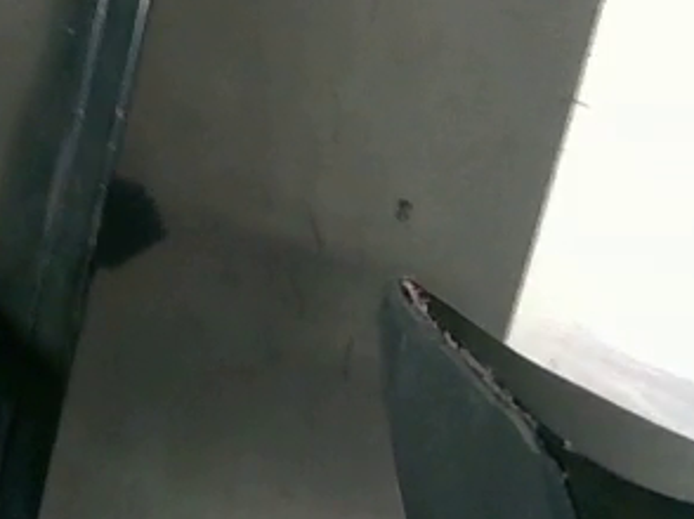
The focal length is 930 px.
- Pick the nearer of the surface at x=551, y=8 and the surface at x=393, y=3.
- The surface at x=393, y=3
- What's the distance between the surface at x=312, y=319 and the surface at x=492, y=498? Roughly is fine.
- 88 millimetres
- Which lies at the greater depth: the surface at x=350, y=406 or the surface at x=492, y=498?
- The surface at x=350, y=406
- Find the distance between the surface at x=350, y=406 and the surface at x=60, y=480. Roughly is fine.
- 86 millimetres
